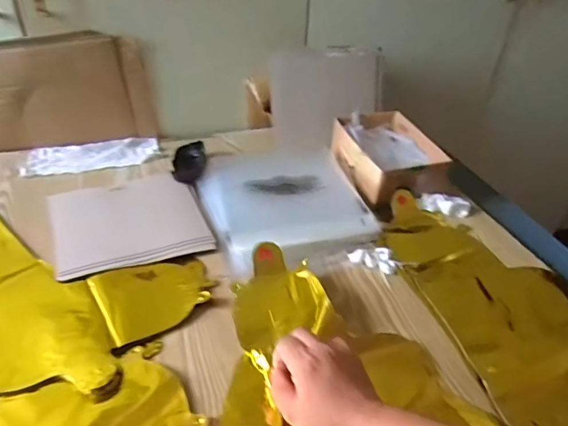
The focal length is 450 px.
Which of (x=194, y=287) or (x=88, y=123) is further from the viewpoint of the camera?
(x=88, y=123)

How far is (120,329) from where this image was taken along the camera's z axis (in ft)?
1.63

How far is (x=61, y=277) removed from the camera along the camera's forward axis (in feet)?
1.82

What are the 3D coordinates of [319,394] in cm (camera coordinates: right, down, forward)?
(3.0, 15.5, 38.6)

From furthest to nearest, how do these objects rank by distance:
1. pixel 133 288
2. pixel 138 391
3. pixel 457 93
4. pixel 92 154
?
1. pixel 457 93
2. pixel 92 154
3. pixel 133 288
4. pixel 138 391

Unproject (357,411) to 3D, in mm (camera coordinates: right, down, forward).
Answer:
(60, 161, 368)

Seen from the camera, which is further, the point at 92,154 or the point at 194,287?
the point at 92,154

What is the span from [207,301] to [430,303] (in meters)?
0.27

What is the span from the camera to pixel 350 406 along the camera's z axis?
1.227ft

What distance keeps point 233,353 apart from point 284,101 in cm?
49.2

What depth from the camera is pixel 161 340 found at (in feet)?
1.61

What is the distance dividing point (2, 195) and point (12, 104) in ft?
0.50

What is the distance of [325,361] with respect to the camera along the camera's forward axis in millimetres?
400

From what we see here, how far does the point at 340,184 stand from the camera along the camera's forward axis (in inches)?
28.09

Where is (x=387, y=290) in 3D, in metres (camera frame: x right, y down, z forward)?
(0.129, 0.097, 0.564)

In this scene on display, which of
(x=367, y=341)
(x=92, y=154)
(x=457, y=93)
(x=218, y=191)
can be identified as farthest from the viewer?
(x=457, y=93)

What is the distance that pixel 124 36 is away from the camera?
0.73 m

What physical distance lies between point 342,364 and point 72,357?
0.27m

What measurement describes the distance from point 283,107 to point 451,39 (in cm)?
59.9

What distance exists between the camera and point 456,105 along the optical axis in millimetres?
1319

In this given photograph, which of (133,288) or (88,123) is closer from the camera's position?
(133,288)

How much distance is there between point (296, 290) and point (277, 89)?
418 mm

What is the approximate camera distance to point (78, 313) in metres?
0.51
